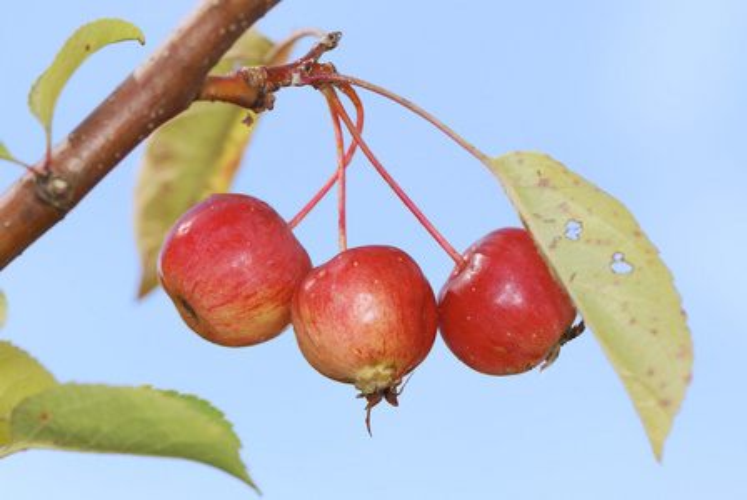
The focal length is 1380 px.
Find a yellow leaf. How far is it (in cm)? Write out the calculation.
Pixel: (607, 282)
Opposite edges: (531, 152), (681, 402)
Size in the image = √((681 − 531)² + (402 − 152)²) = 292 px
True size ≈ 4.7 cm
Distance from the camera = focal length × true size ÷ size in the image = 1380 × 4.7 ÷ 292 = 22.2 cm
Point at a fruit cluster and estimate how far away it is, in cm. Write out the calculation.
Pixel: (362, 299)
Opposite edges: (159, 269), (579, 332)
Size in the image = √((579 − 159)² + (332 − 269)²) = 425 px
True size ≈ 7.6 cm
Distance from the camera = focal length × true size ÷ size in the image = 1380 × 7.6 ÷ 425 = 24.7 cm
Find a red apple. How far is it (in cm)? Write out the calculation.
Pixel: (365, 319)
Opposite edges: (360, 247), (369, 429)
Size in the image = √((369 − 360)² + (429 − 247)²) = 182 px
True size ≈ 3.2 cm
Distance from the camera = focal length × true size ÷ size in the image = 1380 × 3.2 ÷ 182 = 24.3 cm
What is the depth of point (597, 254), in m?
0.23
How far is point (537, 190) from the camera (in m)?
0.24
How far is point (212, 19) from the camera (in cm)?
21.2
